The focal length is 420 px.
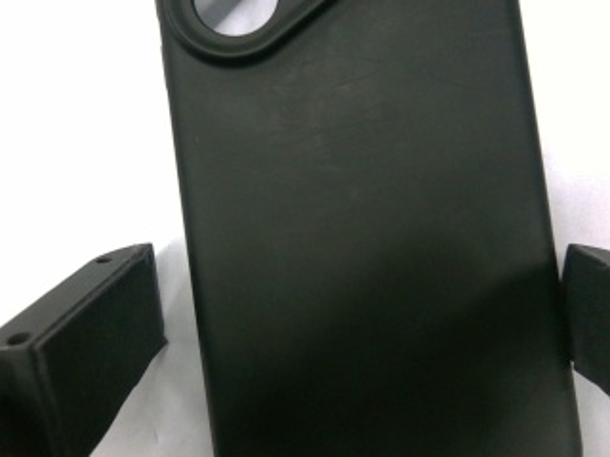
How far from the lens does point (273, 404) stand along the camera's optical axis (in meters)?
0.081

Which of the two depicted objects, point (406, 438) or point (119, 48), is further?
point (119, 48)

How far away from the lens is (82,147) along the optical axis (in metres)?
0.101

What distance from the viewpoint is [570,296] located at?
0.078 meters

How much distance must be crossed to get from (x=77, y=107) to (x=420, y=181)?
3.25 inches

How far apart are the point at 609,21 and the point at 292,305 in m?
0.100

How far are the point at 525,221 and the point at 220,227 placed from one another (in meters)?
0.059

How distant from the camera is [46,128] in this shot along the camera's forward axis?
0.332ft

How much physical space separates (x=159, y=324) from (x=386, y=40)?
73 millimetres

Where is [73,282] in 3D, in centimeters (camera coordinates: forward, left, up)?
(7.1, 3.9, -0.9)

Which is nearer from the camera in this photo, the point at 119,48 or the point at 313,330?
the point at 313,330

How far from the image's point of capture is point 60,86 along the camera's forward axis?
0.333 ft

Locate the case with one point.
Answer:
(366,237)

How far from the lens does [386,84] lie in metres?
0.078

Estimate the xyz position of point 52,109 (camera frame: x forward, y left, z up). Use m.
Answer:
(0.101, 0.061, 0.029)

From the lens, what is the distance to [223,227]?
81mm

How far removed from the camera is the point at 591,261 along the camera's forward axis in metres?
0.073
